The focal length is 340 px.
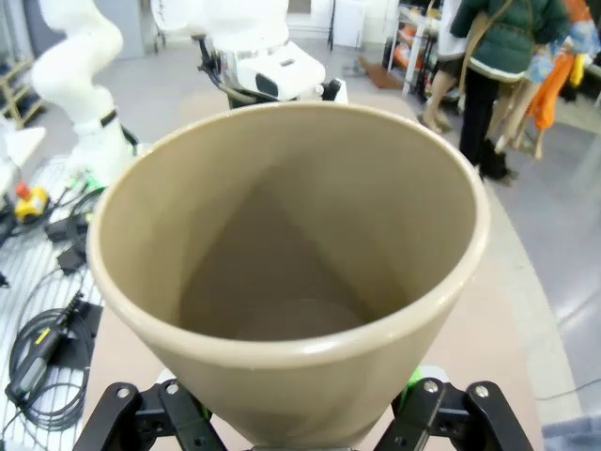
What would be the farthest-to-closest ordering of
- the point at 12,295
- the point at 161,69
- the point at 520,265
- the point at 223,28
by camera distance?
the point at 161,69 → the point at 520,265 → the point at 12,295 → the point at 223,28

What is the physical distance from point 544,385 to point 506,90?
161.9 cm

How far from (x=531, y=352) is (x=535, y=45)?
1555mm

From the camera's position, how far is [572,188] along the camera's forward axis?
2093mm

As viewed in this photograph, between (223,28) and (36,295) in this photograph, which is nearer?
(223,28)

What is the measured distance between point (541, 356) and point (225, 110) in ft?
5.352

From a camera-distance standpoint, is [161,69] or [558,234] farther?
[161,69]

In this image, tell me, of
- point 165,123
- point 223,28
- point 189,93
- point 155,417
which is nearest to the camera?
point 155,417

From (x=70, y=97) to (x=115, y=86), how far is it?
8.511 ft

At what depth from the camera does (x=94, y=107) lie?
60.2 cm

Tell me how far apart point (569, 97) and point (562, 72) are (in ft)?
8.260

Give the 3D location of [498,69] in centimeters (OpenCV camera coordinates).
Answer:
(94.5, -81.2, 131.4)

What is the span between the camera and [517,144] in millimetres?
2282

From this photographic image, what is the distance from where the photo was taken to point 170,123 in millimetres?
2125

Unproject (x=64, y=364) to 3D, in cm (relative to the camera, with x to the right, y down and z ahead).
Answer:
(-42.2, 22.4, 47.4)

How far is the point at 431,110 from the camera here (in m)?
2.216

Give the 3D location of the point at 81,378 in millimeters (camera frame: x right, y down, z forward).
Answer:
(-384, 244, 472)

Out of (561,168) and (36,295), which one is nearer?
(36,295)

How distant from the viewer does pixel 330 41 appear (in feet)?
10.885

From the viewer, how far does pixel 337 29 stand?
3203 millimetres

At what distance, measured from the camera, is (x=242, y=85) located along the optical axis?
33.5cm

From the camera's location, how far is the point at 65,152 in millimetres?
1940

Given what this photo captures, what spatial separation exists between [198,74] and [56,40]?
224.5 cm
